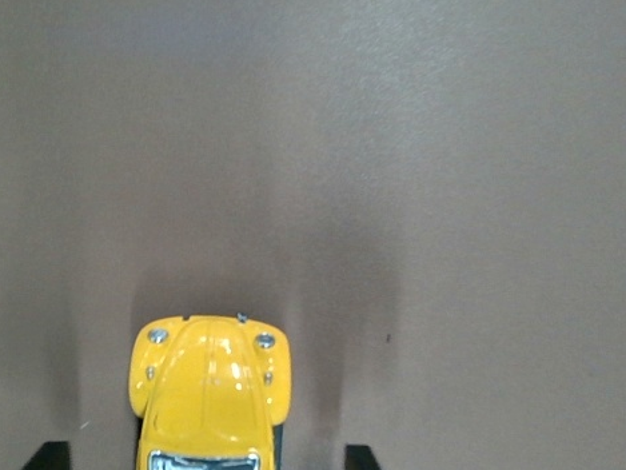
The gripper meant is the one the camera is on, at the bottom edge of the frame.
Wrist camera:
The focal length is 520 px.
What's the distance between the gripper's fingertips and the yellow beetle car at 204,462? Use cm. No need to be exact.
~4 centimetres.
